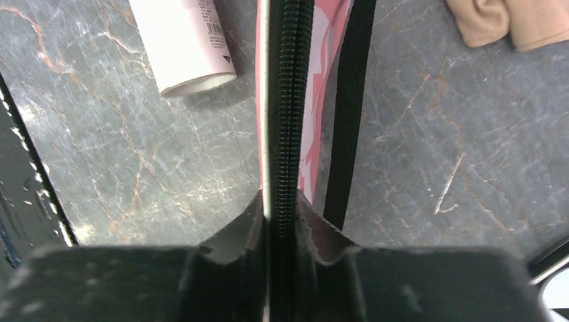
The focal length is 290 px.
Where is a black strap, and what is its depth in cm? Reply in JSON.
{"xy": [352, 63], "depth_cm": 26.8}
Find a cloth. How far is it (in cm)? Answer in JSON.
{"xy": [534, 19], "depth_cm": 24.4}
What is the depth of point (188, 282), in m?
0.034
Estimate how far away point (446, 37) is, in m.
0.280
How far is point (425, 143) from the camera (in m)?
0.294
